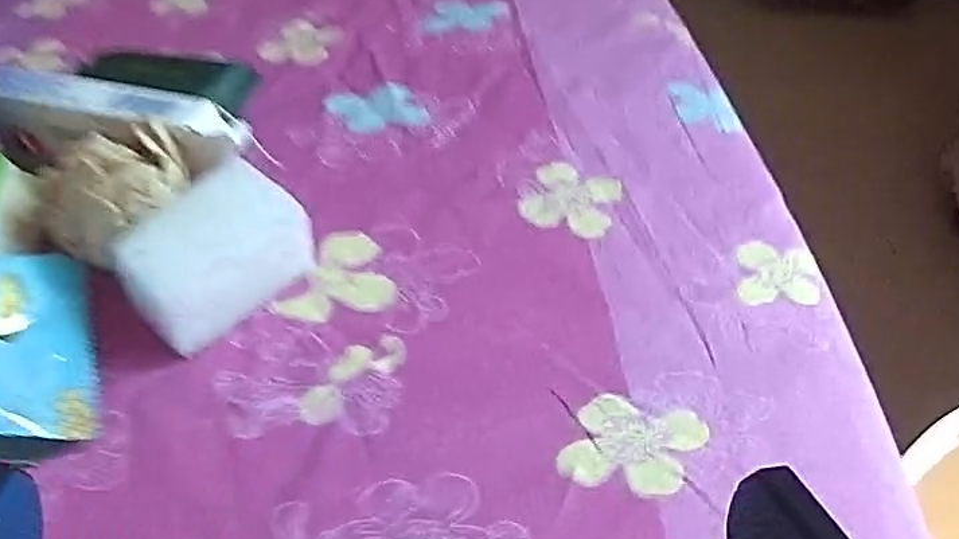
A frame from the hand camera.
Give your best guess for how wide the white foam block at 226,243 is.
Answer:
6.1 centimeters
